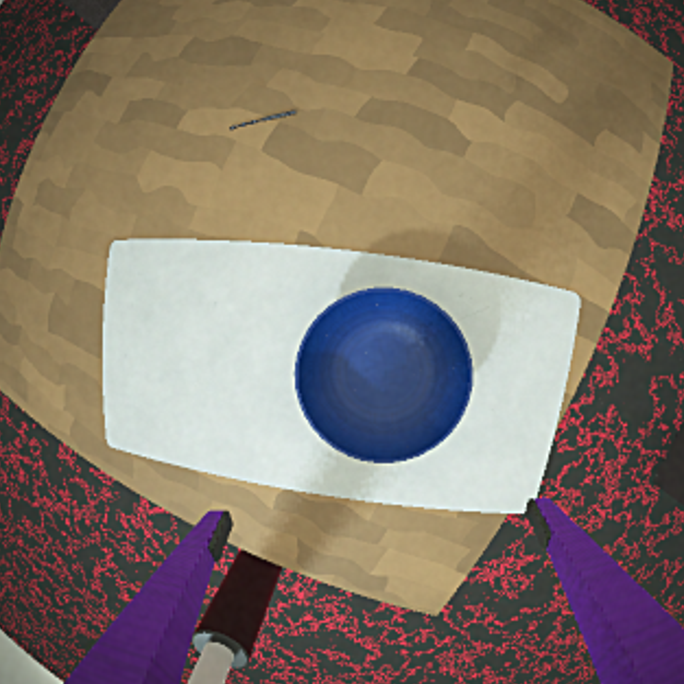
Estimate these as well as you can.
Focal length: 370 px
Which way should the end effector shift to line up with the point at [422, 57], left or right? right
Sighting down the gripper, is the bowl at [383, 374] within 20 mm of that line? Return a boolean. false
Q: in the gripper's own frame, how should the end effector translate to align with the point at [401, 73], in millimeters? right by 30; up by 270
